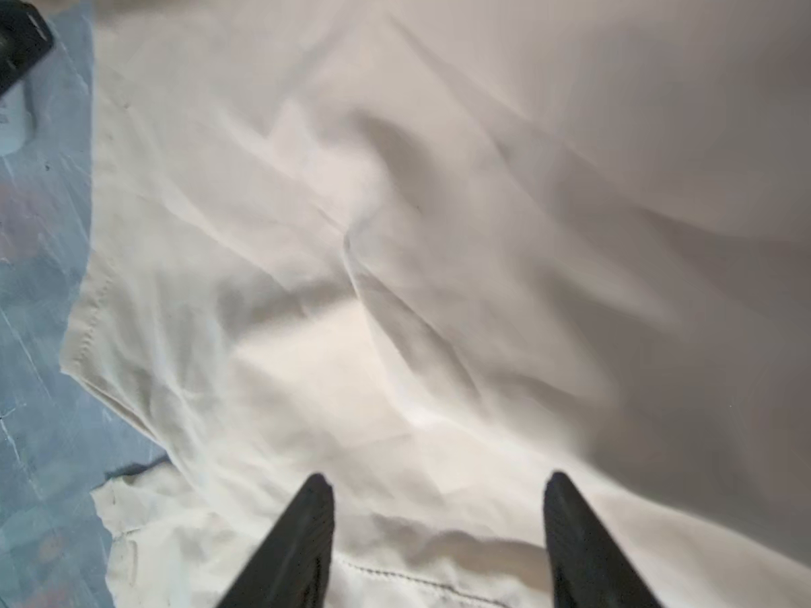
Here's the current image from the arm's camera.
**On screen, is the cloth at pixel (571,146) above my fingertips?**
Yes

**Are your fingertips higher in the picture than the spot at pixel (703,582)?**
Yes

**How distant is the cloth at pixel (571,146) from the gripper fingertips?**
About 104 millimetres

